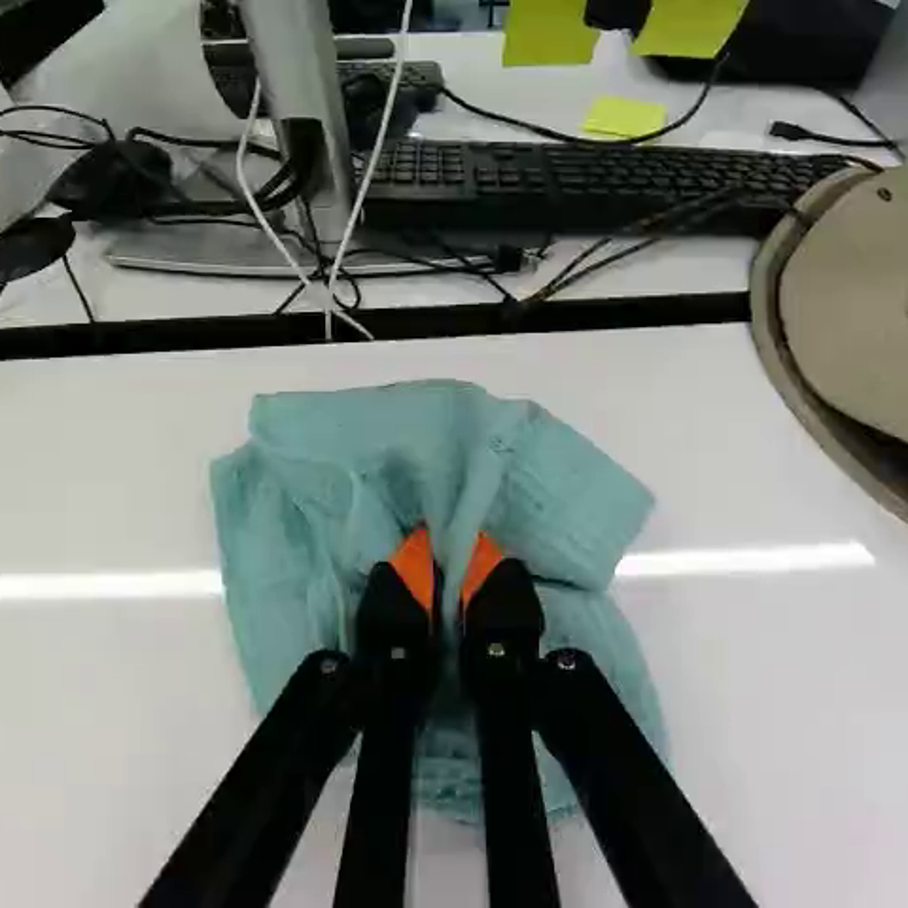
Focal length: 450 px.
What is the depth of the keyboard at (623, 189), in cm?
34.7
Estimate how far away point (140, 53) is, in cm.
34.6
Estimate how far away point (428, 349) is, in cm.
29.7
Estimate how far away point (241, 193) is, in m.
0.373
